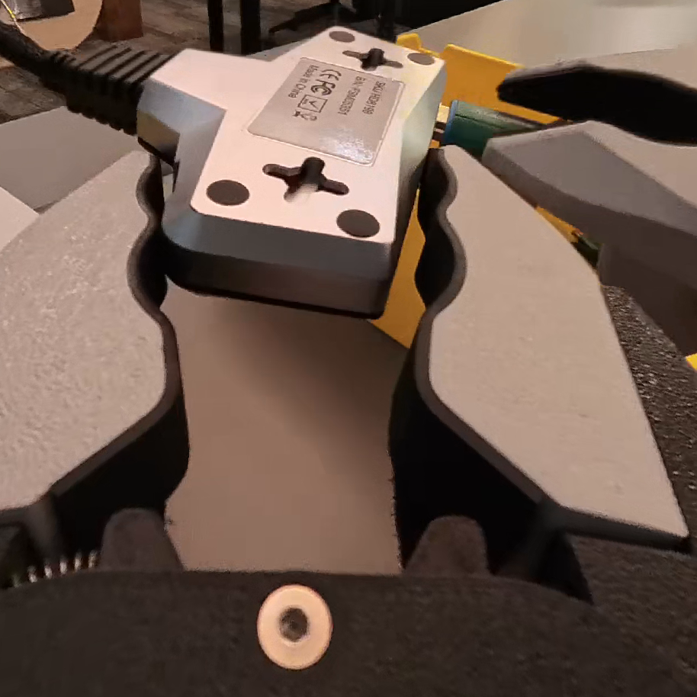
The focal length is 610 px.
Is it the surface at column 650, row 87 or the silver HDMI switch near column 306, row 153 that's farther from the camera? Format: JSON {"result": "surface at column 650, row 87"}
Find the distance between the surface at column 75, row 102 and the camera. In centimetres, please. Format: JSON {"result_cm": 12.7}
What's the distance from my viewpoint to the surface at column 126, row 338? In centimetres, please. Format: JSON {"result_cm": 8.0}
